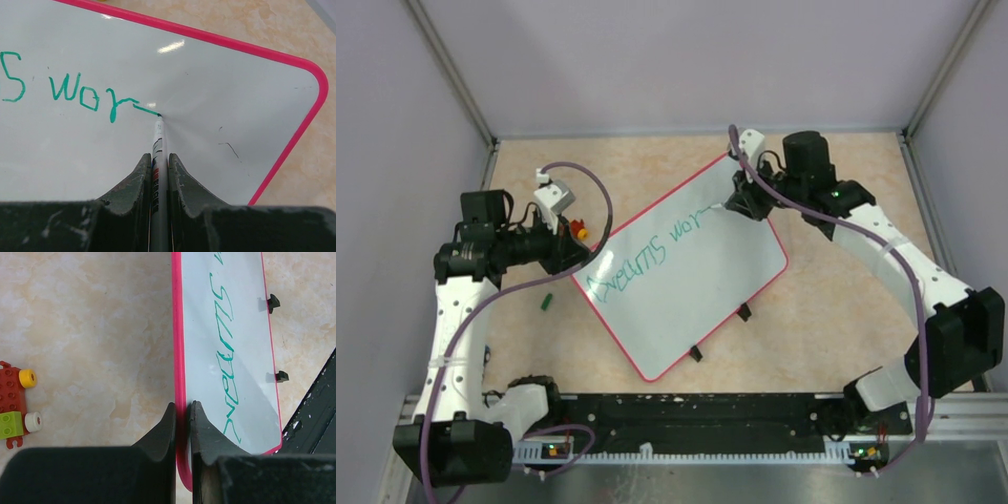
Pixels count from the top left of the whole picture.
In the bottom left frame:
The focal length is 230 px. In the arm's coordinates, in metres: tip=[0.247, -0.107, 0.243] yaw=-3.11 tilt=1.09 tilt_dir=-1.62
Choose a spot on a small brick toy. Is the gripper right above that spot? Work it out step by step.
Small brick toy: at (8, 404)
Where the gripper would land: (185, 407)
Offset right in the picture ≈ -0.212 m
Offset up in the picture ≈ 0.017 m
Picture right, in the arm's axes = (cos(yaw), sin(yaw)) = (cos(-3.11), sin(-3.11)) = (-1.000, -0.032)
Picture up, in the arm's axes = (-sin(yaw), cos(yaw)) = (0.032, -1.000)
Move = offset right × picture right + offset up × picture up = -0.212 × (-1.000, -0.032) + 0.017 × (0.032, -1.000) = (0.213, -0.010) m
Target = tip + move = (0.247, -0.107) + (0.213, -0.010) = (0.460, -0.117) m
Length of the move = √(0.213² + (-0.010)²) = 0.213 m
Lined up (within 0.02 m)? 0.213 ≥ 0.02, so no
